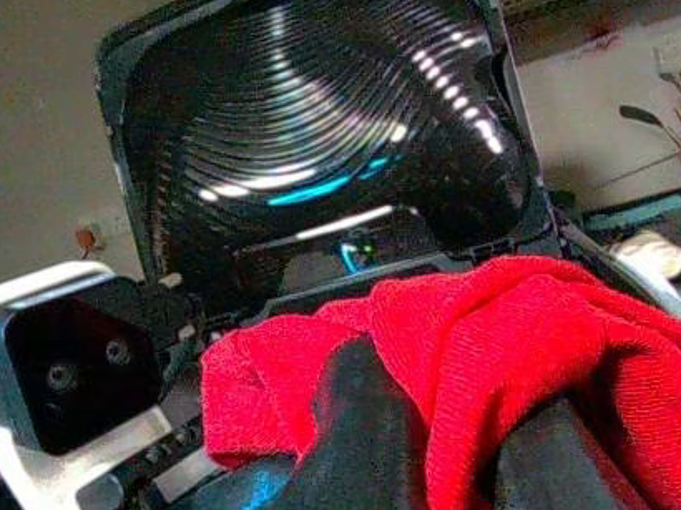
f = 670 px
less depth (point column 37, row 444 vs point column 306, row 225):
Point column 37, row 444.
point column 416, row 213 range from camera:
66.4 cm.
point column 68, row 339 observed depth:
17.4 cm.
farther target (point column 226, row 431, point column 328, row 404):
Point column 226, row 431.
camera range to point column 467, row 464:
6.4 cm.
